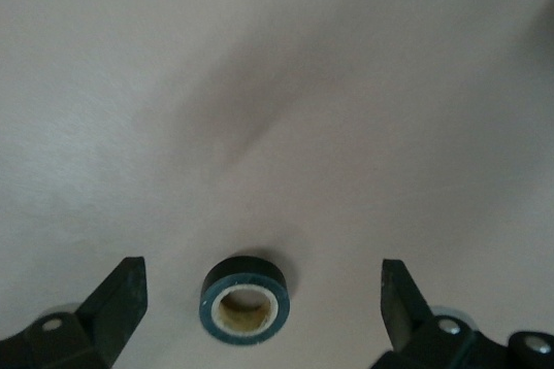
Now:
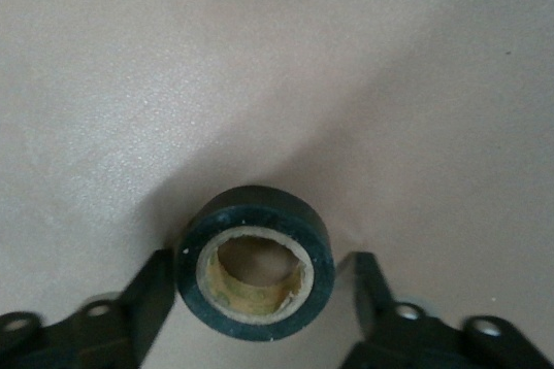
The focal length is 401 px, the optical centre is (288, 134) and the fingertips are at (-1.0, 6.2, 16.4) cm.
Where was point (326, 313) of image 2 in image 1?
[286, 325]
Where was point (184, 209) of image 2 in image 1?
[193, 276]
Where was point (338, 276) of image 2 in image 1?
[292, 305]
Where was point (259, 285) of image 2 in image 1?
[245, 311]
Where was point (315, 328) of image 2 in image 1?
[281, 333]
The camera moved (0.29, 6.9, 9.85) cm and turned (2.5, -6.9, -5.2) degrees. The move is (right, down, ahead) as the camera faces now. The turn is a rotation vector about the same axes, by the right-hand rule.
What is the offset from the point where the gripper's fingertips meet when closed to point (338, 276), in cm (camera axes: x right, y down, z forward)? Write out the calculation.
Match in image 1: (292, 305)
Lens distortion: small
With the camera's turn undone = (292, 305) rotated by (-2.5, 6.9, 5.2) degrees = (324, 329)
Disparity in y = 329 − 276 = 53 px
Pixels from centre = 329 − 134 = 195 px
Depth = (focal length × move down − pixels from centre × move ahead) / disparity = (401 × 6.9 − 195 × 9.85) / 53 = (2766.9 − 1920.75) / 53 = 846.15 / 53 = 16.0 cm
Right of the camera = (x − centre x) × depth / focal length = (338 − 288) × 16.0 / 401 = 2.0 cm
Down from the camera = (y − centre y) × depth / focal length = (276 − 134) × 16.0 / 401 = 5.7 cm
From the fingertips = (right, down, depth) − fingertips = (2.0, 5.7, 16.0) − (-1.0, 6.2, 16.4) = (3.0, -0.5, -0.4) cm
Between the fingers? maybe
